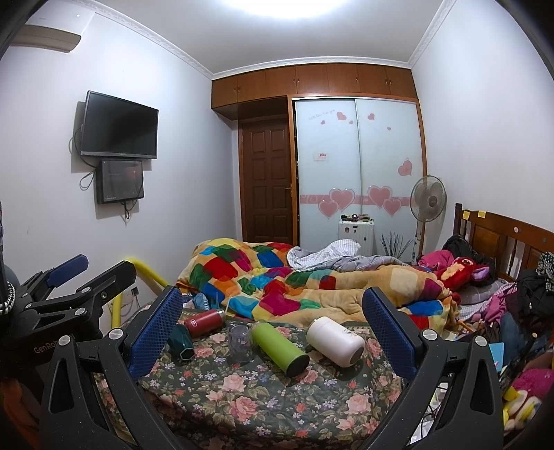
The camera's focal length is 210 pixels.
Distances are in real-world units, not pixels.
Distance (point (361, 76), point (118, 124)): 243cm
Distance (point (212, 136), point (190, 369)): 260cm
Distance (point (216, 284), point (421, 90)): 266cm
